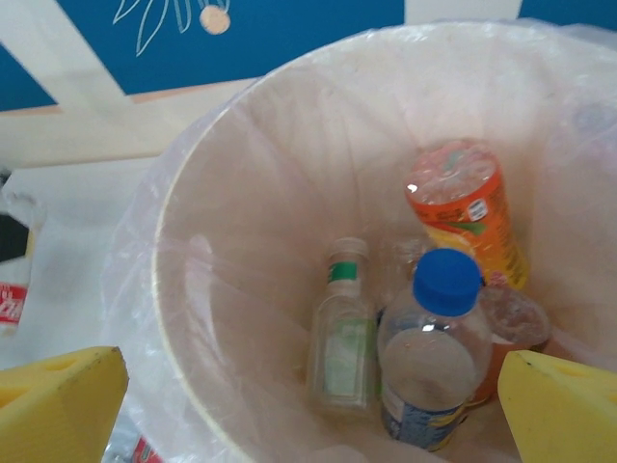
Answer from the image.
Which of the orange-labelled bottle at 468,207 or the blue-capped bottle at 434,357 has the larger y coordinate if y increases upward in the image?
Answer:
the orange-labelled bottle
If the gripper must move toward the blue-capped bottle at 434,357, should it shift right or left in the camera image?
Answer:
right
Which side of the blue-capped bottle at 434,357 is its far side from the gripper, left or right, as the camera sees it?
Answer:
right
